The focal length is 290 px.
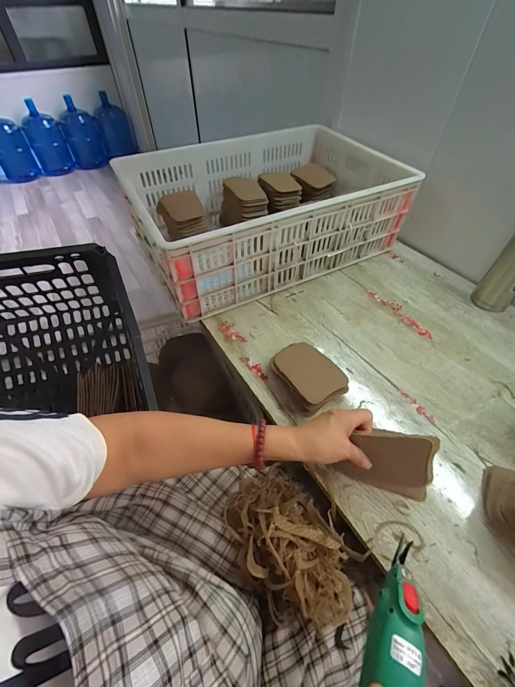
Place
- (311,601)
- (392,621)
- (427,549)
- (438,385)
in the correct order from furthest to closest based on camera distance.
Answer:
1. (438,385)
2. (427,549)
3. (311,601)
4. (392,621)

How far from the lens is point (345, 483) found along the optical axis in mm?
419

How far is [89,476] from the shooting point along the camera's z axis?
254 millimetres

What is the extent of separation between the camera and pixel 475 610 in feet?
1.098

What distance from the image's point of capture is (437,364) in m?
0.557

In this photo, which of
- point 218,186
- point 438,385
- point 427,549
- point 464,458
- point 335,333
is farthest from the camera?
point 218,186

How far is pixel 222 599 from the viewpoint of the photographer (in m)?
0.302

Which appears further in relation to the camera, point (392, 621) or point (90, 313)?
point (90, 313)

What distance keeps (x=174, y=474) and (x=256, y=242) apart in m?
0.429

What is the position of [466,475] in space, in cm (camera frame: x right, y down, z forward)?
(30.5, 19.3, 42.9)

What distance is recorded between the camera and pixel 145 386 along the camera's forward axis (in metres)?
0.547

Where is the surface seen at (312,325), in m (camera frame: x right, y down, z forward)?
(0.116, -0.037, 0.620)

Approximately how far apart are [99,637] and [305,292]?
0.634 metres

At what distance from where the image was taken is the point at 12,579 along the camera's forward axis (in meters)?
0.155

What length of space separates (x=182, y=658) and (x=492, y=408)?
55.0 cm

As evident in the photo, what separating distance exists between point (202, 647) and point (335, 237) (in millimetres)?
685

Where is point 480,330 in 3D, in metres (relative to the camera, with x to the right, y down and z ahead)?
(0.472, -0.028, 0.622)

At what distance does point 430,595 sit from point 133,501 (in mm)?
378

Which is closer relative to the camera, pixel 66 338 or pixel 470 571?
pixel 470 571

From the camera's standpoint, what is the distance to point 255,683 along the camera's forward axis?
11.04 inches

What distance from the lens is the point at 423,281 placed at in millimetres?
721

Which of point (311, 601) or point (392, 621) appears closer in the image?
point (392, 621)

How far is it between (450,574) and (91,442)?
436mm
